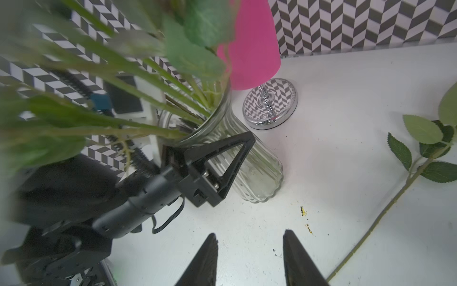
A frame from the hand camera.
Please estimate how far the vase lies ahead of the gripper tips along its pointing axis. Reply in plain English. The vase: 14.9 cm.
How far left/right must the TCP travel to sit in line with the vase? Reply in plain English. Something like 3.7 cm right.
